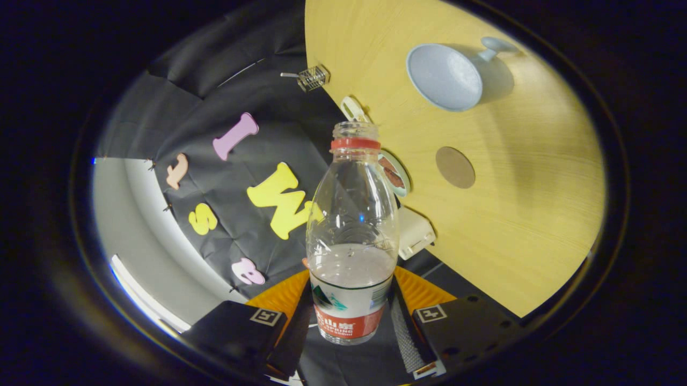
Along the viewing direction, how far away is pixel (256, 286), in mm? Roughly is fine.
977 millimetres
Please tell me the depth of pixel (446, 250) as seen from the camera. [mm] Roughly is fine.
618 millimetres
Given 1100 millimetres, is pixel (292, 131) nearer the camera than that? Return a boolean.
true
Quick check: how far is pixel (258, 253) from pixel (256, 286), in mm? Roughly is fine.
360 millimetres
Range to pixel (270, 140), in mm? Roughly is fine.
750 millimetres
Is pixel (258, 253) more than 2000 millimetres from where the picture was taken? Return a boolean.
false
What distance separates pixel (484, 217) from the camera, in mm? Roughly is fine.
319 millimetres
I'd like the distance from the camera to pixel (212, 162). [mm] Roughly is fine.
760 millimetres
